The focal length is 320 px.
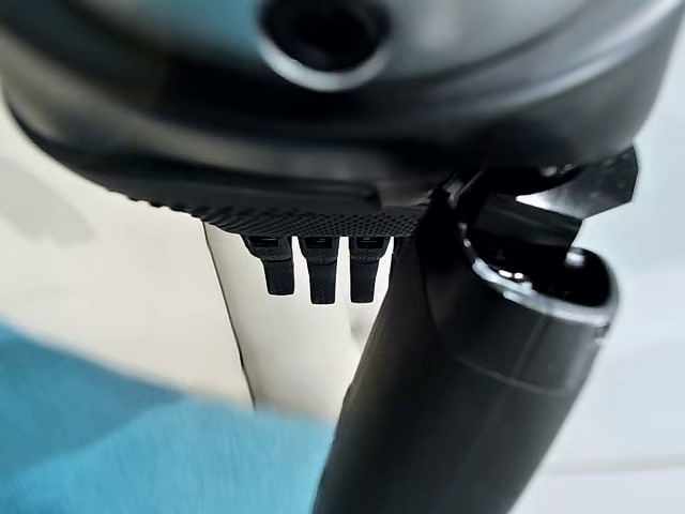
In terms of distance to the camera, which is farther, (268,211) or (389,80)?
(268,211)

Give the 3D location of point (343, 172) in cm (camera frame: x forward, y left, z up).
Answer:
(5.5, 0.3, 1.6)

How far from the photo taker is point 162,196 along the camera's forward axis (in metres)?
0.063

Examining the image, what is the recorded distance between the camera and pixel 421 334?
6.0 centimetres

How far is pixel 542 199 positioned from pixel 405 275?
0.027 meters

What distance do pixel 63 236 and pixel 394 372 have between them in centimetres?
32.4

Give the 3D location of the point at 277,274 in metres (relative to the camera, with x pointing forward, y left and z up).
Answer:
(0.155, 0.038, -0.002)

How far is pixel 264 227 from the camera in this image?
87mm

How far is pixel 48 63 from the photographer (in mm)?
42

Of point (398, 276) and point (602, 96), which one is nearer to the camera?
point (602, 96)

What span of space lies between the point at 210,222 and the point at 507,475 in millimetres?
86

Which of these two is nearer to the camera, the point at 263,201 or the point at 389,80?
the point at 389,80

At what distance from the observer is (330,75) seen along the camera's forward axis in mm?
43

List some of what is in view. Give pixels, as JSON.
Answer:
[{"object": "blue cushion", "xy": [128, 438]}]

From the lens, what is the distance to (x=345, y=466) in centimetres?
8.0

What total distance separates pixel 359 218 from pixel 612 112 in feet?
0.161

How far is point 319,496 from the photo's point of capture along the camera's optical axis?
97mm

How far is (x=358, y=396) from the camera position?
0.077 meters
